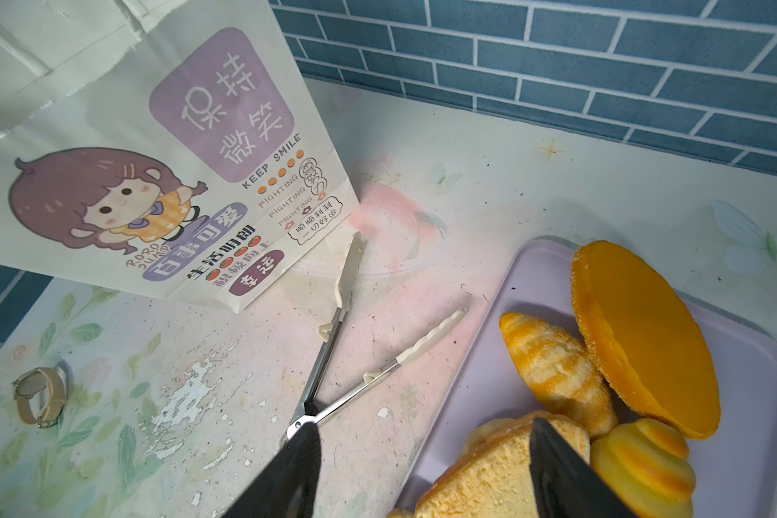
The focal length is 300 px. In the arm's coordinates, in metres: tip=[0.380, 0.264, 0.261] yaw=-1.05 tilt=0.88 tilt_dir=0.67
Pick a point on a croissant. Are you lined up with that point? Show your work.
Croissant: pixel (553, 368)
Spot straight below the gripper: (457, 411)
Gap right in the picture ≈ 0.093 m
Gap up in the picture ≈ 0.035 m
Picture right, in the arm's axes = (cos(yaw), sin(yaw)) = (cos(-1.05), sin(-1.05)) = (0.498, -0.867)
Picture up, in the arm's axes = (-sin(yaw), cos(yaw)) = (0.867, 0.498)
Move = gap right × picture right + gap up × picture up = 0.093 × (0.498, -0.867) + 0.035 × (0.867, 0.498) = (0.077, -0.063) m
Target = tip + move = (0.380, 0.264) + (0.077, -0.063) = (0.457, 0.201) m
Length of the move = √(0.077² + (-0.063)²) = 0.099 m
Lined up (within 0.02 m)? 0.099 ≥ 0.02, so no
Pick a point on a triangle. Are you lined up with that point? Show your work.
Triangle: pixel (489, 474)
Spot straight below the gripper: (457, 411)
Gap right in the picture ≈ 0.027 m
Gap up in the picture ≈ -0.040 m
Picture right, in the arm's axes = (cos(yaw), sin(yaw)) = (cos(-1.05), sin(-1.05)) = (0.498, -0.867)
Picture up, in the arm's axes = (-sin(yaw), cos(yaw)) = (0.867, 0.498)
Move = gap right × picture right + gap up × picture up = 0.027 × (0.498, -0.867) + (-0.040) × (0.867, 0.498) = (-0.021, -0.043) m
Target = tip + move = (0.380, 0.264) + (-0.021, -0.043) = (0.359, 0.221) m
Length of the move = √((-0.021)² + (-0.043)²) = 0.048 m
Lined up (within 0.02 m)? 0.048 ≥ 0.02, so no
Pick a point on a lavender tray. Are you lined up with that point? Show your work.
Lavender tray: pixel (762, 400)
Spot straight below the gripper: (457, 411)
Gap right in the picture ≈ 0.289 m
Gap up in the picture ≈ 0.009 m
Picture right, in the arm's axes = (cos(yaw), sin(yaw)) = (cos(-1.05), sin(-1.05)) = (0.498, -0.867)
Picture up, in the arm's axes = (-sin(yaw), cos(yaw)) = (0.867, 0.498)
Move = gap right × picture right + gap up × picture up = 0.289 × (0.498, -0.867) + 0.009 × (0.867, 0.498) = (0.152, -0.246) m
Target = tip + move = (0.380, 0.264) + (0.152, -0.246) = (0.532, 0.018) m
Length of the move = √(0.152² + (-0.246)²) = 0.289 m
Lined up (within 0.02 m)? 0.289 ≥ 0.02, so no
